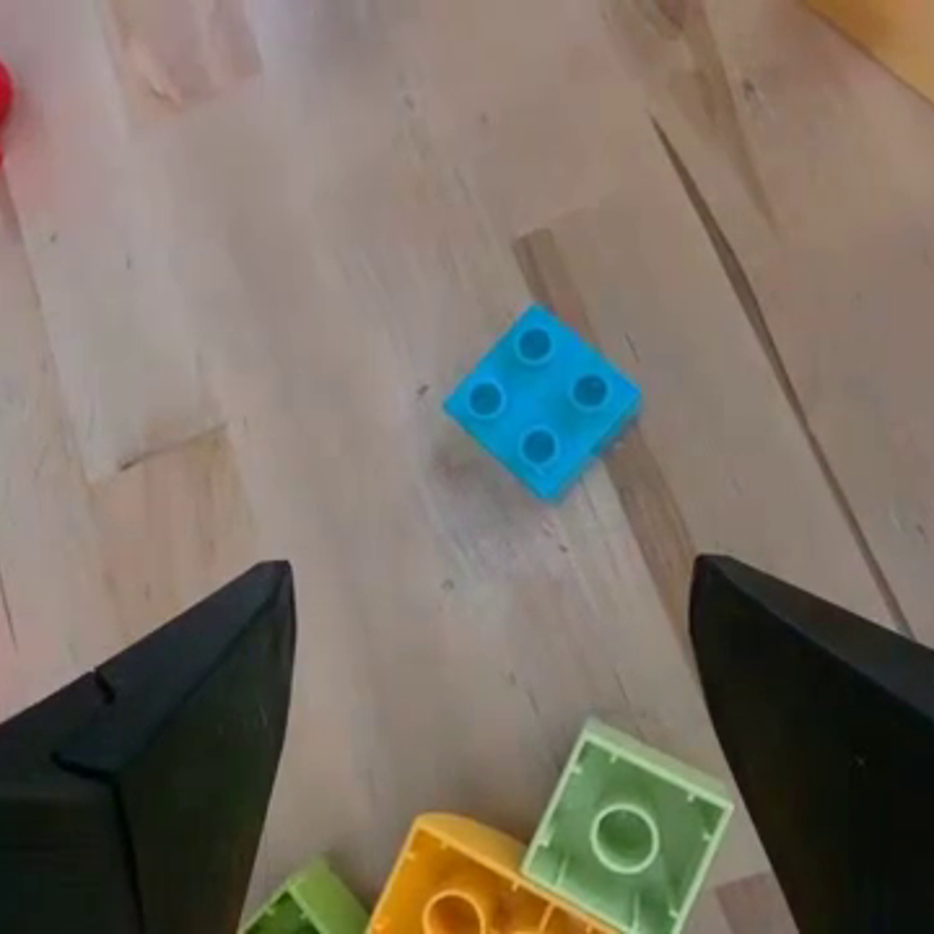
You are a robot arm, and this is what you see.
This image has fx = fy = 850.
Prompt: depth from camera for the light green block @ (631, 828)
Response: roughly 16.9 cm

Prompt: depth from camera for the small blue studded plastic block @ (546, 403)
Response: roughly 18.4 cm

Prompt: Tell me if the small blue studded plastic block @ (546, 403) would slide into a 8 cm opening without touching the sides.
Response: yes

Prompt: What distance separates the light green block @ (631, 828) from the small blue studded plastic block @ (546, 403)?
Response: roughly 8.9 cm

